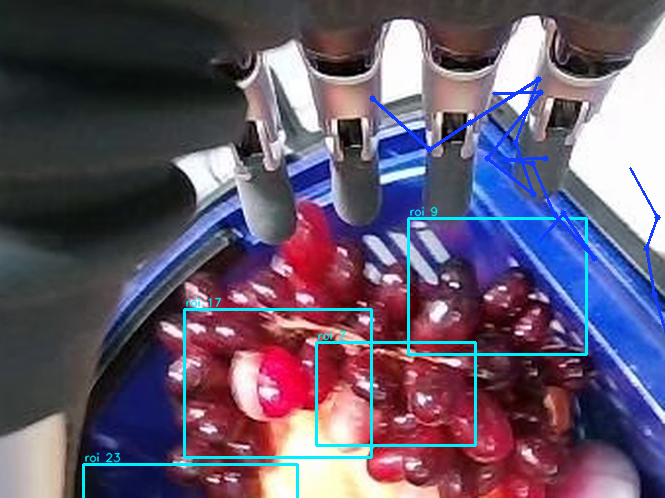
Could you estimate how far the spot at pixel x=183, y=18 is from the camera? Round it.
I'd say 6 cm.
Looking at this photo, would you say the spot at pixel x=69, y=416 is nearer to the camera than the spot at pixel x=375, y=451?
Yes
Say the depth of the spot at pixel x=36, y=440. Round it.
7 cm or so.
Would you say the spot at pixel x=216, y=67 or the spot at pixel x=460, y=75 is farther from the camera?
The spot at pixel x=460, y=75, I'd say.
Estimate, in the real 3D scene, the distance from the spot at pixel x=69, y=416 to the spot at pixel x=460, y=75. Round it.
I get 10 cm.
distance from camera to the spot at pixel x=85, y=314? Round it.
Estimated at 6 cm.
